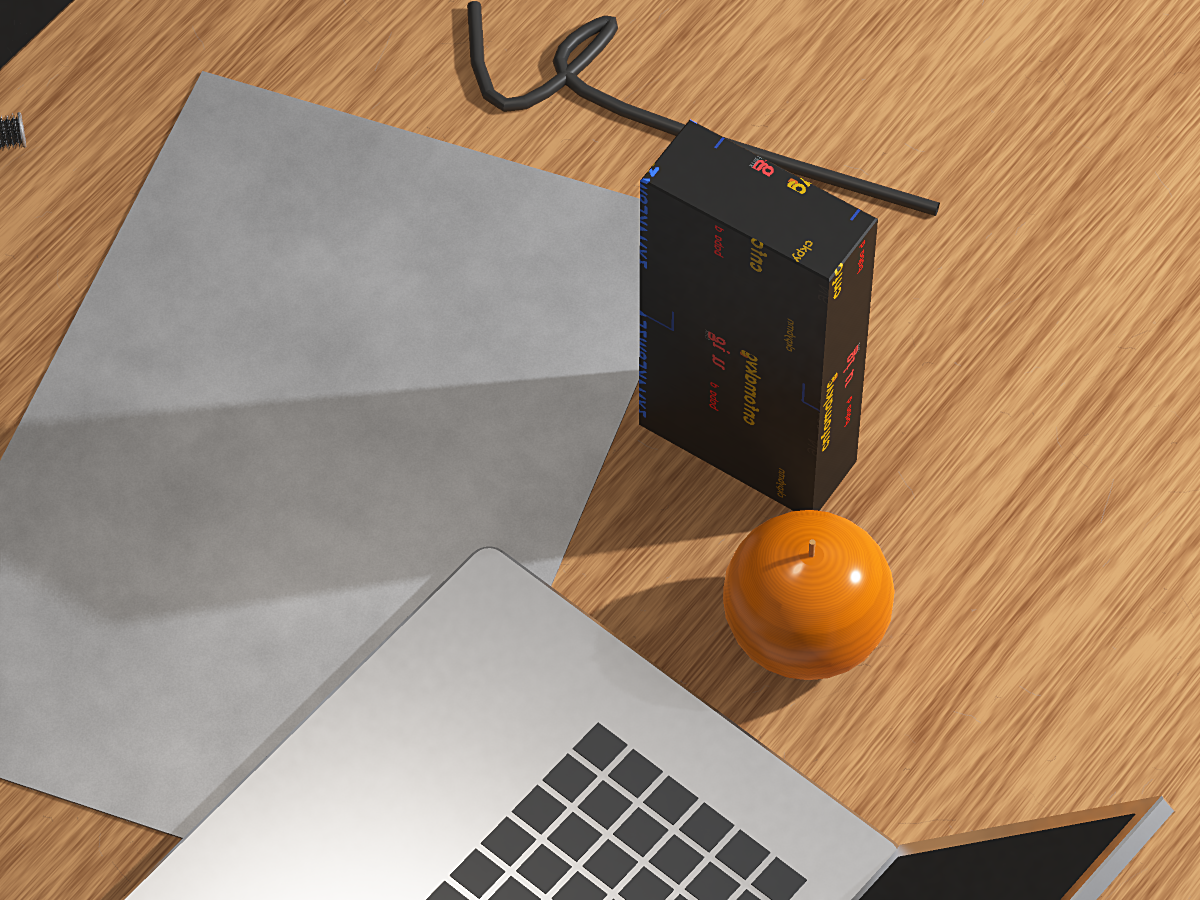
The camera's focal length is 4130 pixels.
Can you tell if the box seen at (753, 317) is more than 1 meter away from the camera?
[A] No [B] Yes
[B] Yes

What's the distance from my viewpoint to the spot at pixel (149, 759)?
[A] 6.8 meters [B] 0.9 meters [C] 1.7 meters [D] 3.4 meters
[C] 1.7 meters

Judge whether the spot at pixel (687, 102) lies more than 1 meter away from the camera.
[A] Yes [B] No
[A] Yes

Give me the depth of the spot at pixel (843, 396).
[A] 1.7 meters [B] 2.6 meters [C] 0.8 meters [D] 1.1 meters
[A] 1.7 meters

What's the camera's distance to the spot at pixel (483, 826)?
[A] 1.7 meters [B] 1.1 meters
[A] 1.7 meters

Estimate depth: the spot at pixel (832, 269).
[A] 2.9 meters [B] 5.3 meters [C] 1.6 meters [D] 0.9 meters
[C] 1.6 meters

